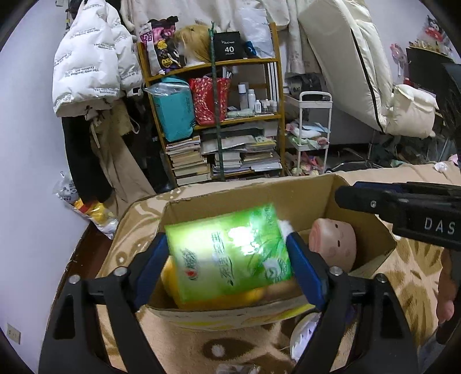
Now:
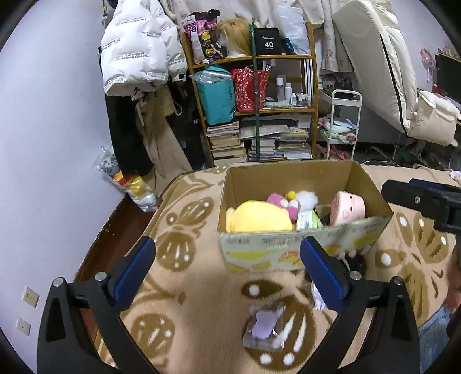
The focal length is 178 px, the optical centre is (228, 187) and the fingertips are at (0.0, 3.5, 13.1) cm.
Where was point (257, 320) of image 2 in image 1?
out of view
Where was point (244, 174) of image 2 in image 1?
[190, 207]
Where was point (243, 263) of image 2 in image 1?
[196, 327]
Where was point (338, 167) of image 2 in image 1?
[315, 185]
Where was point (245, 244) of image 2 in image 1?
[188, 318]
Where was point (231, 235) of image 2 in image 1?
[163, 311]
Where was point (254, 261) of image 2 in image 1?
[210, 326]
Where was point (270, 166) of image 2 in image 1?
[225, 194]
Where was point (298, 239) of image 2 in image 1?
[263, 310]
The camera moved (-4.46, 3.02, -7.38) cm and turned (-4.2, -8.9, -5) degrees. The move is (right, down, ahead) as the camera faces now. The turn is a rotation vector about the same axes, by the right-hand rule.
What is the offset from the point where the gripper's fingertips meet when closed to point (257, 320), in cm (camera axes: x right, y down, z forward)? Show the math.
Match in image 1: out of view, so can't triangulate
Depth by eye: about 19.1 cm
Right of the camera: about 4.0 cm
Down from the camera: about 18.2 cm
From the fingertips = (right, down, depth) - fingertips = (4.0, 18.2, 19.1) - (0.0, 3.5, 13.1) = (4.0, 14.7, 6.0) cm
Would closing now pinch that exact spot? no
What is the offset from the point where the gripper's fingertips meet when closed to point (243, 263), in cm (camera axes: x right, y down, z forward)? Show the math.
Match in image 1: (196, 327)
Lens distortion: too large to triangulate
Depth by eye: about 23.4 cm
Right of the camera: about 2.2 cm
Down from the camera: about 10.7 cm
From the fingertips = (right, down, depth) - fingertips = (2.2, 10.7, 23.4) - (0.0, 3.5, 13.1) = (2.2, 7.2, 10.3) cm
Would closing now pinch that exact spot? no
